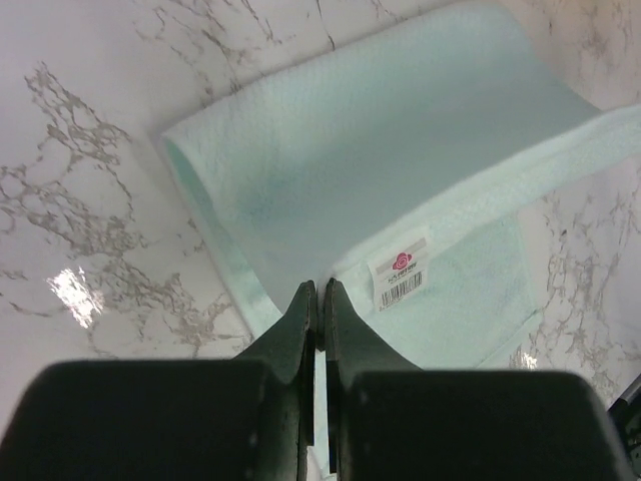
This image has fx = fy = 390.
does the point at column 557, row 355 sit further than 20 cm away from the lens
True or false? True.
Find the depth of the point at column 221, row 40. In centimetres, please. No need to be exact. ~21 cm.
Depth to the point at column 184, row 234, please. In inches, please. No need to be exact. ~8 in.
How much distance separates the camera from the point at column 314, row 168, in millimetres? ~236 mm.
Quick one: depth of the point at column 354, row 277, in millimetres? ~154 mm.
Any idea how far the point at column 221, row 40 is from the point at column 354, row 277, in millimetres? ~151 mm.
